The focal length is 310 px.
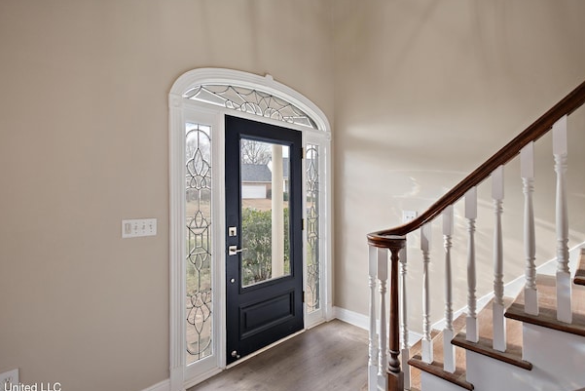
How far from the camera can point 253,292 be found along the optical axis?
282 cm

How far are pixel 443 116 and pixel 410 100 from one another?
0.36 m

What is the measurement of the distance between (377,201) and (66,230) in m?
2.62

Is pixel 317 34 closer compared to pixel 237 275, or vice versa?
pixel 237 275

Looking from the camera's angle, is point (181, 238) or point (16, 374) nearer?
point (16, 374)

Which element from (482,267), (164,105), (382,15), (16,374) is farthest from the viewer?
(382,15)

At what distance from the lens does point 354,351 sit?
112 inches

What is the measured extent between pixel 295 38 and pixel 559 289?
116 inches

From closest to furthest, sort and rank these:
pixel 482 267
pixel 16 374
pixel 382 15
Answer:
pixel 16 374 → pixel 482 267 → pixel 382 15

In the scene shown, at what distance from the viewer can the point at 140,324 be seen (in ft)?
6.90

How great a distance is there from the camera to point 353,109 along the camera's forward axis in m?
3.45

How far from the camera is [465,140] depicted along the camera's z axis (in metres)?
2.69

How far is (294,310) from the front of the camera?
10.5 feet

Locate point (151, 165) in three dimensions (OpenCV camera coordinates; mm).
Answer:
(-974, -208, 2153)

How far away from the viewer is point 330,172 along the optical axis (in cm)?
360

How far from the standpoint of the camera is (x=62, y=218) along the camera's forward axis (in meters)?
1.78

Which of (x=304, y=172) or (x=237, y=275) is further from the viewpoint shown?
(x=304, y=172)

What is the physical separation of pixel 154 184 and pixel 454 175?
7.96ft

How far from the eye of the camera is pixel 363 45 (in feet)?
11.0

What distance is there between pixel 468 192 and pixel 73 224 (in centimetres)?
221

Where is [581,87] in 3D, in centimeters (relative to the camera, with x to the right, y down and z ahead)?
(126, -47, 140)

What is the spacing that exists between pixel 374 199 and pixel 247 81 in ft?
5.57

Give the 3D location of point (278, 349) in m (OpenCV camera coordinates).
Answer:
(-0.13, 1.42, 2.88)
